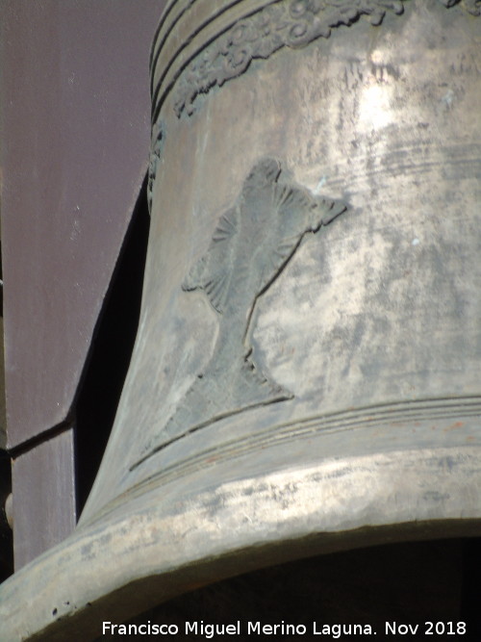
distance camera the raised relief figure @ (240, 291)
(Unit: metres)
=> It's about 1.564 m away.
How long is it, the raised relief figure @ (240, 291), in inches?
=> It comes to about 10.6 in.
